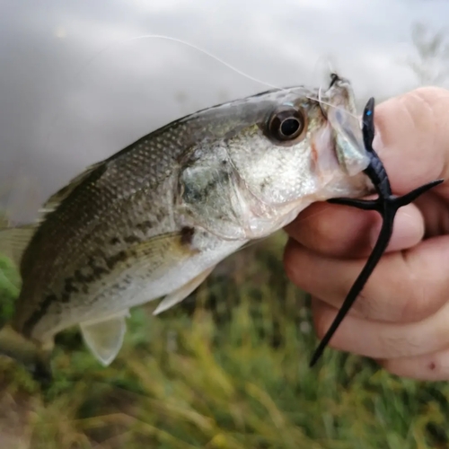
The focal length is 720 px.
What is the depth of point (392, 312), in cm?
31.6
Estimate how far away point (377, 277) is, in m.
0.307
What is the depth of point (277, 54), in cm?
29.0
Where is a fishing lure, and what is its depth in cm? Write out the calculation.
Position in the image: (382, 209)
Edges: (312, 365), (372, 99)
Size in pixels = √((372 - 312)² + (365 - 99)²) = 273 px
Physical size ≈ 9.3 cm
Depth = focal length × physical size / size in pixels = 720 × 9.3 / 273 = 24.5 cm
